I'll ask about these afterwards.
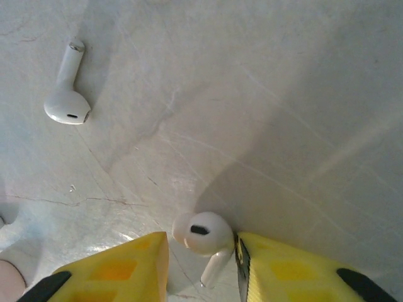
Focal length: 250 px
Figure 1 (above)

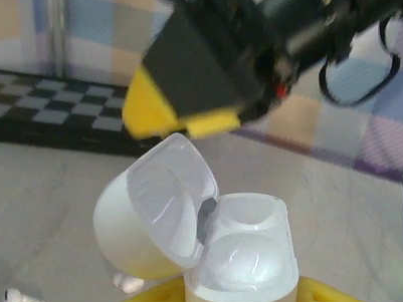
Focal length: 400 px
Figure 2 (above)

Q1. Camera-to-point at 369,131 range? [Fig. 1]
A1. Its depth is about 6.2cm.

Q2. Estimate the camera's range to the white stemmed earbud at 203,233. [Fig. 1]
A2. About 8.9cm from the camera.

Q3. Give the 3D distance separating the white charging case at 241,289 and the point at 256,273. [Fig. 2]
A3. Just about 0.5cm.

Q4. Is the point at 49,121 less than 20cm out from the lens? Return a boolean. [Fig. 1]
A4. true

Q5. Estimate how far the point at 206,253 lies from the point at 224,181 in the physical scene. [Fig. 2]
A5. About 48.6cm apart.

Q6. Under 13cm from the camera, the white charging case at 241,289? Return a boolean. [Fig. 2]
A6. true

